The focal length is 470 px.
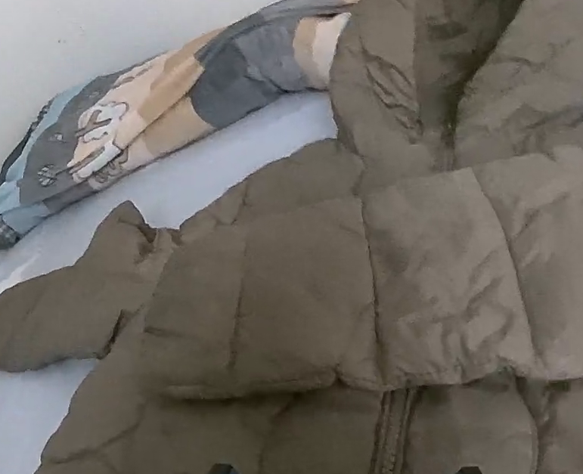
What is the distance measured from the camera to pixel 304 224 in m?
0.274

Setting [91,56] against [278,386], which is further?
[91,56]

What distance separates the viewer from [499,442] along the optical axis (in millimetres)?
151

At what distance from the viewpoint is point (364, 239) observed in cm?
25.3

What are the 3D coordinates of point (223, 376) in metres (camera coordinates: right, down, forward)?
(-0.036, 0.070, 0.227)

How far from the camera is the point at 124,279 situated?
0.380 meters

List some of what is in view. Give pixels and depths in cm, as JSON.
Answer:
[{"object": "brown hooded puffer jacket", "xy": [427, 436], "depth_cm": 16.7}]

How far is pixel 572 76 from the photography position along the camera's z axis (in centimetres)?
32.2

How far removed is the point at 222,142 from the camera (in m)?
0.688

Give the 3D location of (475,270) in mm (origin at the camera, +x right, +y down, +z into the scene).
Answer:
(89, 14, 212)

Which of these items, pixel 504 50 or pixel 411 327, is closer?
pixel 411 327

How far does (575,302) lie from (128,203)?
43.9 cm

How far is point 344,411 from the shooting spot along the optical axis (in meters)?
0.197

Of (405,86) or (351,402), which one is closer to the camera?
(351,402)

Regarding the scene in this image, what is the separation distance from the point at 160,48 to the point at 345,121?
98.6 centimetres

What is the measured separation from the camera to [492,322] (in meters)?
0.186

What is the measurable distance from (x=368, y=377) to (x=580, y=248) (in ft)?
0.406

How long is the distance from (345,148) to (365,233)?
6.83 inches
